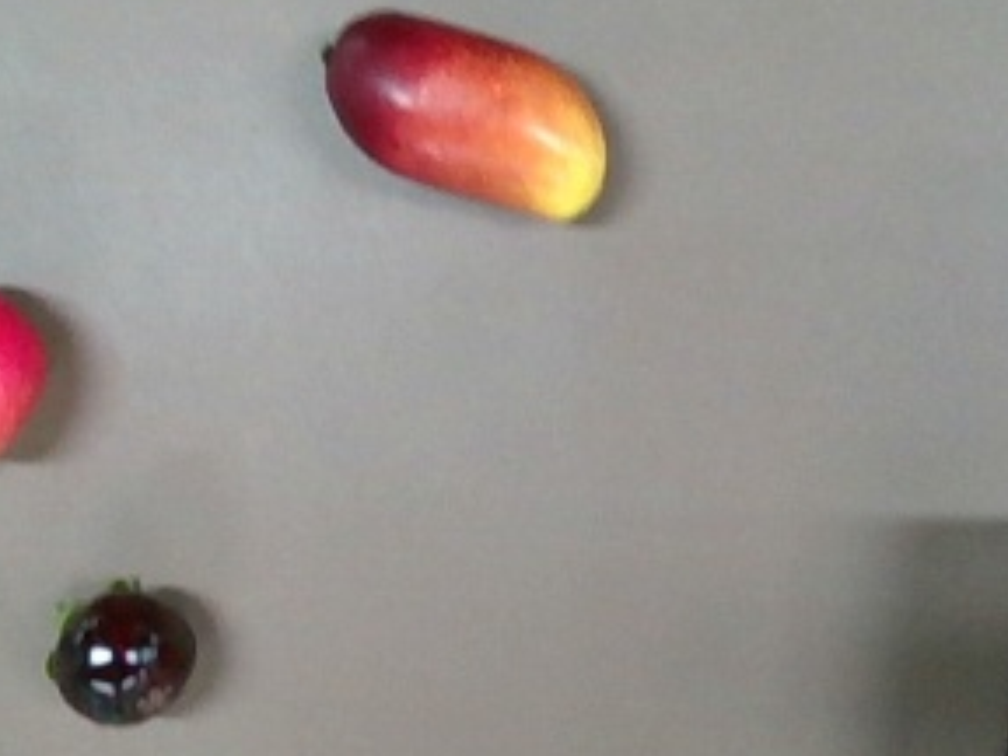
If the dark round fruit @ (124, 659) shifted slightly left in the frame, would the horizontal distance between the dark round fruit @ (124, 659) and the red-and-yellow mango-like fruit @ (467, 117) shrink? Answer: no
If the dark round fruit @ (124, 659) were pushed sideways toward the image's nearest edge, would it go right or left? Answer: left
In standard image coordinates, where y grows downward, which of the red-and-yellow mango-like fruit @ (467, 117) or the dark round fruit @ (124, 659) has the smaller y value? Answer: the red-and-yellow mango-like fruit
